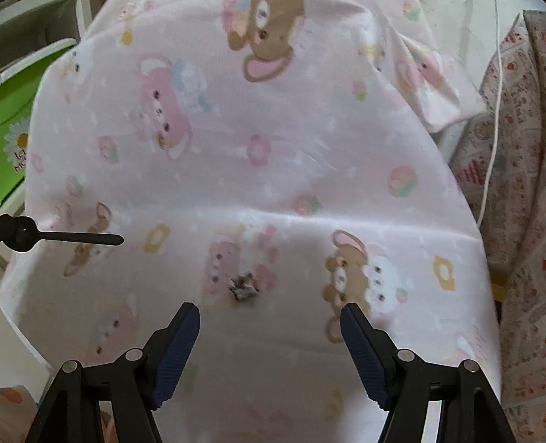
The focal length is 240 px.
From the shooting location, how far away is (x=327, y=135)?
0.158 meters

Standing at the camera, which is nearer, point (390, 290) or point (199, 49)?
point (199, 49)

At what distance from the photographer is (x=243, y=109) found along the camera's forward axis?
0.160 m

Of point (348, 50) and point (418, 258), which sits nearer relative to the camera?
point (348, 50)

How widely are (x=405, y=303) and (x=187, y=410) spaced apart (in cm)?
16.9

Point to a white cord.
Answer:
(499, 95)

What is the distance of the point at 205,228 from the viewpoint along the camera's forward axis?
21.6cm

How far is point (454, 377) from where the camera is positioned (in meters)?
0.054

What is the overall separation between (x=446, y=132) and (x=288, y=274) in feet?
1.096

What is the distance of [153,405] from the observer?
5.2cm

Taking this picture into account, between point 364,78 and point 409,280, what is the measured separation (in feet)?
0.497

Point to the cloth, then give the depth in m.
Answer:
[271, 154], 0.182 m

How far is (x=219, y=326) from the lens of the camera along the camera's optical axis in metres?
0.152

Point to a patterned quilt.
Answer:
[540, 214]

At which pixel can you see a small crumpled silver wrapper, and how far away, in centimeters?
(244,288), 16.3 centimeters

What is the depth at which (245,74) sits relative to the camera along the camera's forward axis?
14.1 centimetres

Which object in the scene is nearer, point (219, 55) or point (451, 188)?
point (219, 55)

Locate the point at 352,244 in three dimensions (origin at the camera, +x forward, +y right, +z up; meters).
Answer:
(0.197, 0.067, -0.019)

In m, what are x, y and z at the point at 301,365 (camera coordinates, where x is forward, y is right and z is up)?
(0.130, 0.018, -0.088)

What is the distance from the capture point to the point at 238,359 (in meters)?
0.135

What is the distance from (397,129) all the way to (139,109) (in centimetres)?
19.4
